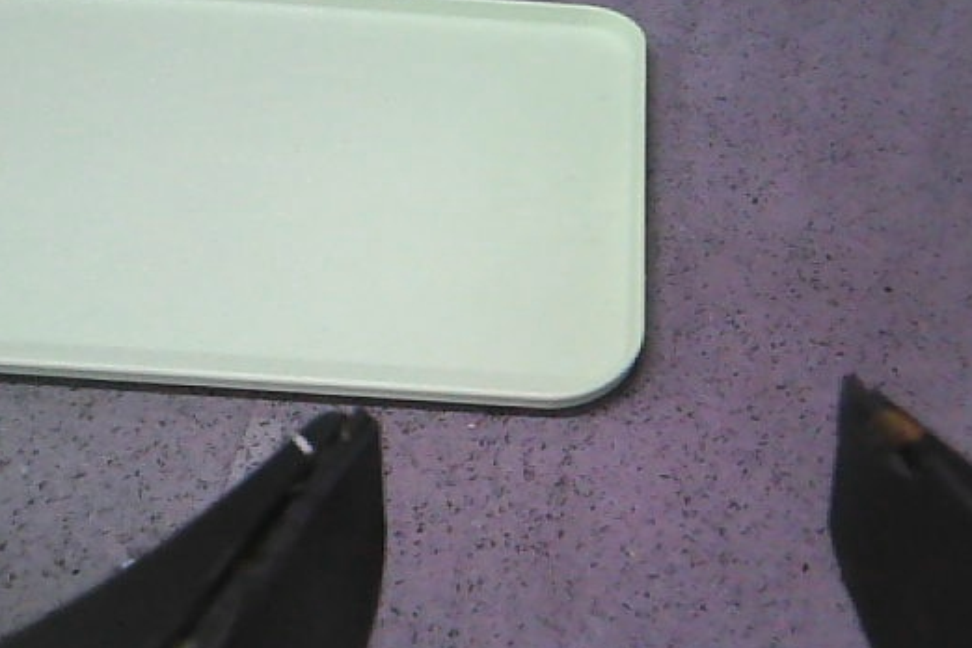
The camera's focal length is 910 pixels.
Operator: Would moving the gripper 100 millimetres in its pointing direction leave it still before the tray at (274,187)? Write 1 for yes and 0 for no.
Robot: 1
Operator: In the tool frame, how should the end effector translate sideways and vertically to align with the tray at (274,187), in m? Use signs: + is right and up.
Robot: (-0.138, -0.054)
